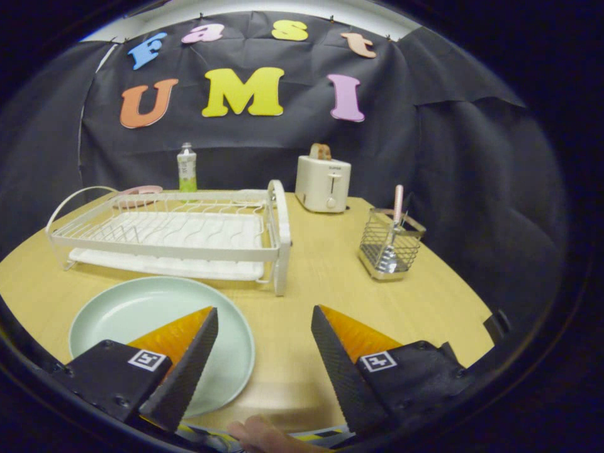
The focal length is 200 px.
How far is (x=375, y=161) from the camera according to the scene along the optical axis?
2.936 feet

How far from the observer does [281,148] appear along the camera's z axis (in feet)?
2.596

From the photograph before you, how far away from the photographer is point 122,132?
54.6cm

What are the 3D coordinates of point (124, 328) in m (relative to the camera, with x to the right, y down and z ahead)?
(-0.192, 0.134, 0.130)

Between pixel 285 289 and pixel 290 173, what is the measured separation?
0.682 meters

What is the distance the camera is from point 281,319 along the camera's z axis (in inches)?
8.12

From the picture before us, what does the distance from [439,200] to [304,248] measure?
0.751 meters

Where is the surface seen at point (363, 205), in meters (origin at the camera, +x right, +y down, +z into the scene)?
(0.240, -0.093, 0.758)

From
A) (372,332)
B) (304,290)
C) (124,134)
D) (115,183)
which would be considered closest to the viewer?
(372,332)

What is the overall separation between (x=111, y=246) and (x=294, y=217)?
1.460 ft

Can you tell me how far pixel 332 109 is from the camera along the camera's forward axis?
0.755 metres

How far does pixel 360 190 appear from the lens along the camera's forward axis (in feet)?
3.101

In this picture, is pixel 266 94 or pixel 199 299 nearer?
pixel 199 299

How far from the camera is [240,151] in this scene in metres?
0.757

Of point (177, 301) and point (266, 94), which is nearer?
point (177, 301)

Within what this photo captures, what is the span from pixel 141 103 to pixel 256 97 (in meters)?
0.551

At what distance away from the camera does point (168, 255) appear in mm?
196

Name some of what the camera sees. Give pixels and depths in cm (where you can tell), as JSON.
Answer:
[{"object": "white wire dish rack", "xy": [176, 236]}, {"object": "cream toaster", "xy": [323, 184], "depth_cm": 55.6}, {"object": "metal mesh basket", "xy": [391, 245]}, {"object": "round pale green plate", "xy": [138, 314], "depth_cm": 15.5}, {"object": "pink-handled spoon", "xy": [397, 214], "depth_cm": 31.7}, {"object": "green-labelled bottle", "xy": [186, 168], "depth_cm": 52.8}]
